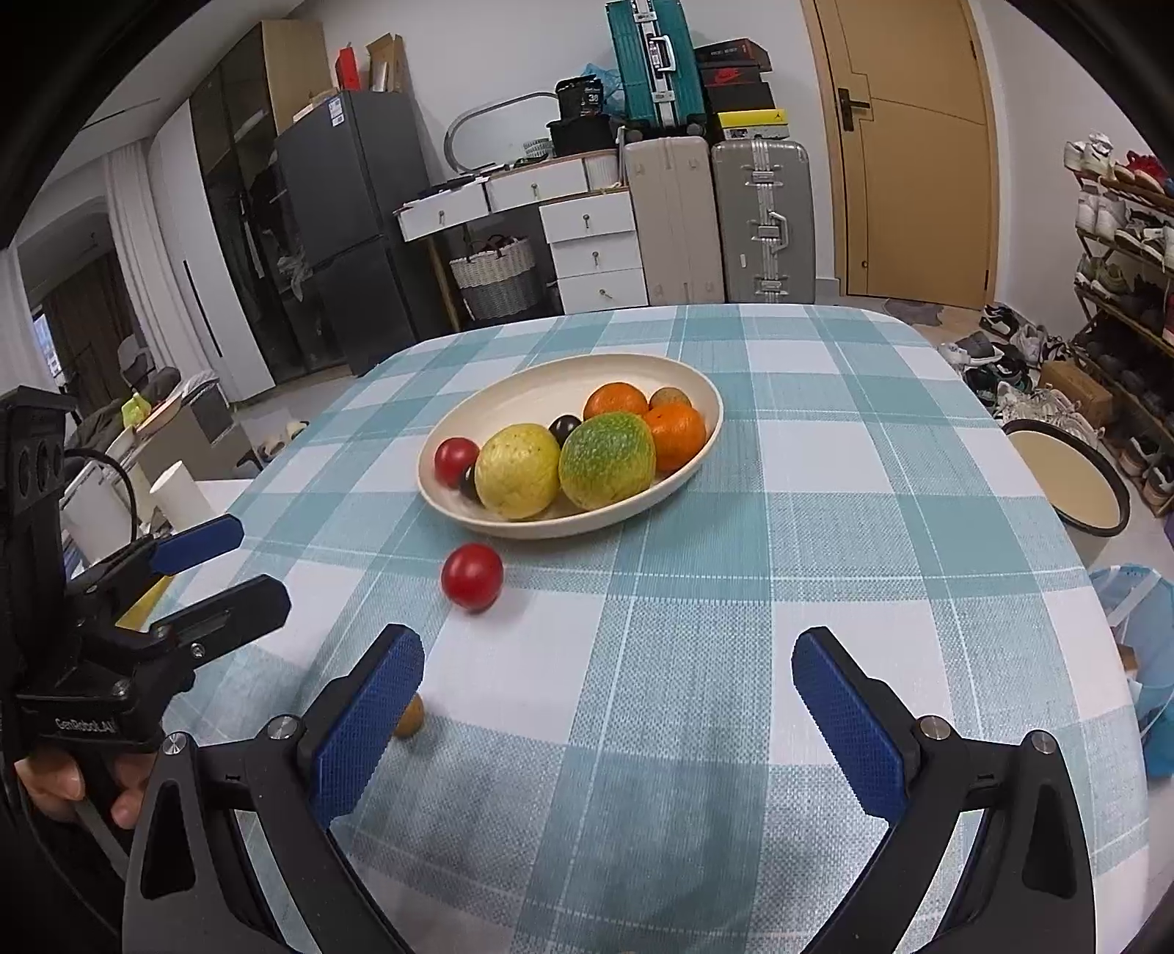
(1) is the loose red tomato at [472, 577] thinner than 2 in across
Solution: yep
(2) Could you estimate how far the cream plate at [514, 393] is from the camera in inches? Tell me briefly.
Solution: Roughly 13.6 in.
